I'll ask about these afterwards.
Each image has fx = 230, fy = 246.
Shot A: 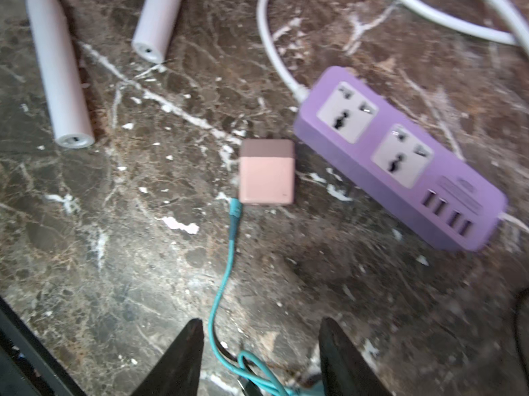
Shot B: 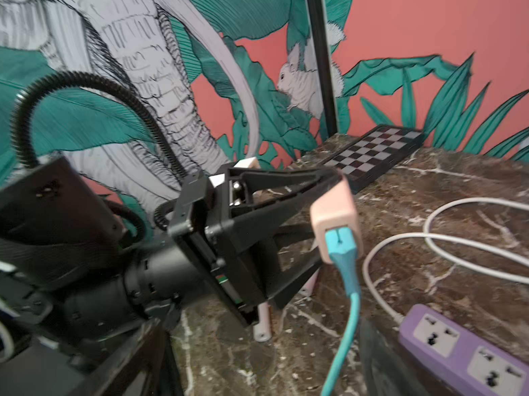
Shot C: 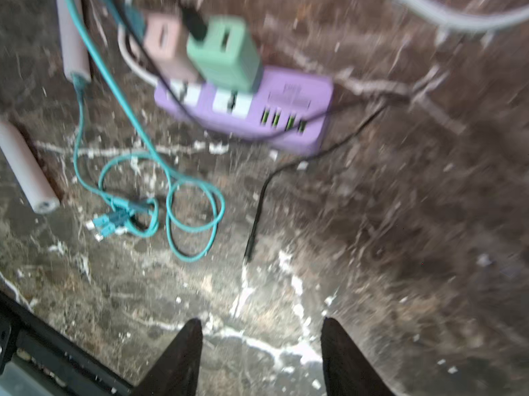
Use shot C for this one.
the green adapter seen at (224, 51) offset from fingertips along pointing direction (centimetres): 11.0
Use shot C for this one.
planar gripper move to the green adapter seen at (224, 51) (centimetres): left 2.4, up 10.3
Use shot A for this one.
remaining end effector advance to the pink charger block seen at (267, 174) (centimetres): 9.4
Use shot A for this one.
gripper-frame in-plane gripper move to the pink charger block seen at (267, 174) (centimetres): right 0.5, up 2.9
